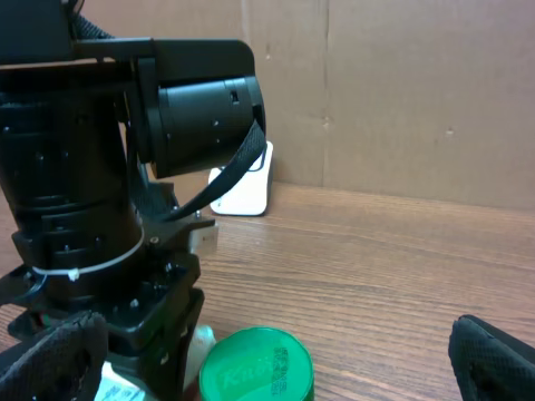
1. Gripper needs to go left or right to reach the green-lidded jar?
left
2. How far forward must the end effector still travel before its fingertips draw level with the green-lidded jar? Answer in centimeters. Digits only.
7.5
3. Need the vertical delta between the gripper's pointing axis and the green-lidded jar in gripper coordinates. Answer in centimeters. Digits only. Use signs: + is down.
10.3
